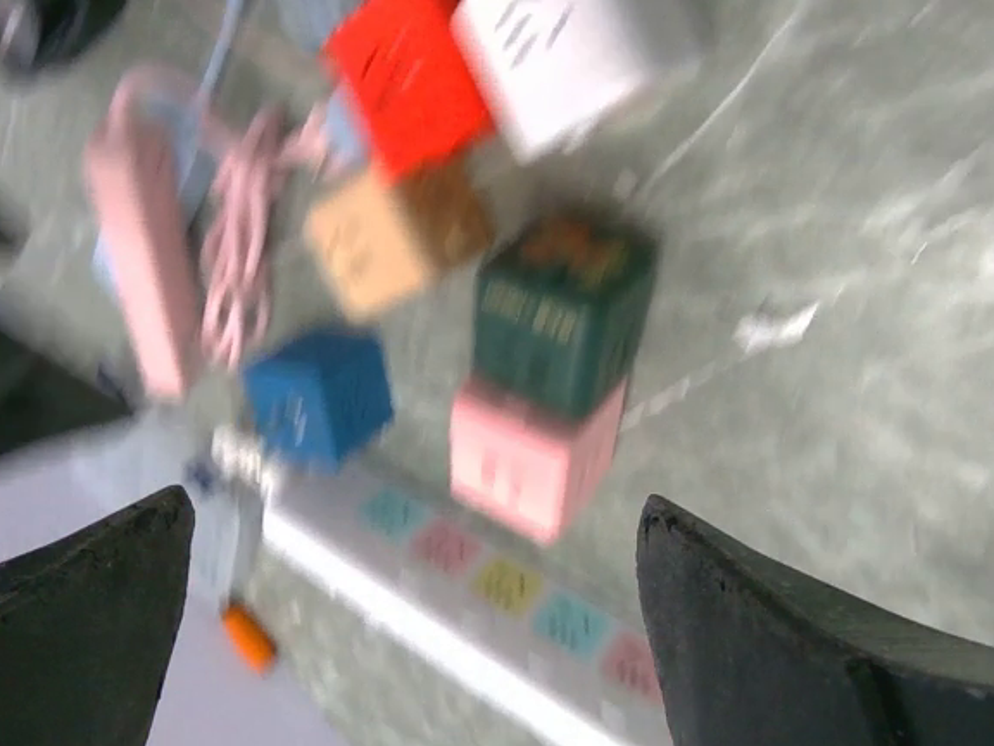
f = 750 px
After a 0.07 metres push forward along its pointing axis, is the end effector still shy of the green cube located at (566, 284)? Reply YES or NO.
YES

How far forward of the tool tip is the long white power strip located at (525, 643), along the tool axis? No need to be exact. Tell me briefly.
The long white power strip located at (525, 643): 0.07 metres.

The blue cube plug located at (316, 387) closer than 0.36 metres to the fingertips? Reply YES or NO.
YES

